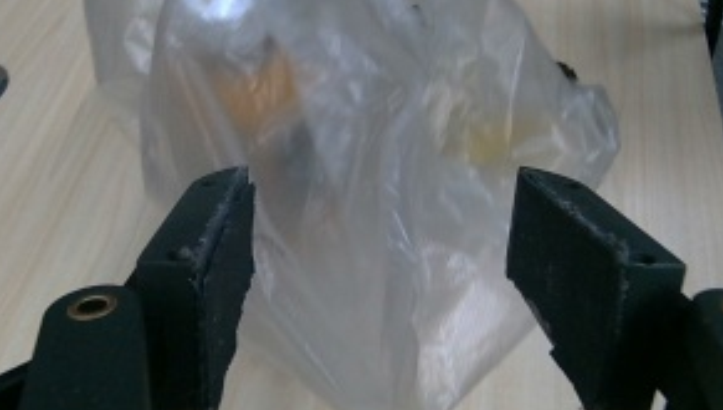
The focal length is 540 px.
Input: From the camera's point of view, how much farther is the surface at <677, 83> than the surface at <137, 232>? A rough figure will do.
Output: The additional distance from the camera to the surface at <677, 83>, beyond the surface at <137, 232>, is 0.05 metres.
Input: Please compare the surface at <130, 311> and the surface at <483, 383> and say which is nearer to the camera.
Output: Out of the surface at <130, 311> and the surface at <483, 383>, closest to the camera is the surface at <130, 311>.
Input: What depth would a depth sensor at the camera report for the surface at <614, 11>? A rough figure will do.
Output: The depth at the surface at <614, 11> is 0.41 metres.
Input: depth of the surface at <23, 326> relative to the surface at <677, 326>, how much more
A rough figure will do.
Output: Compared with the surface at <677, 326>, the surface at <23, 326> is farther from the lens by 0.22 metres.
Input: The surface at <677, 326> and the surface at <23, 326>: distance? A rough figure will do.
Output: The surface at <677, 326> and the surface at <23, 326> are 0.32 metres apart.
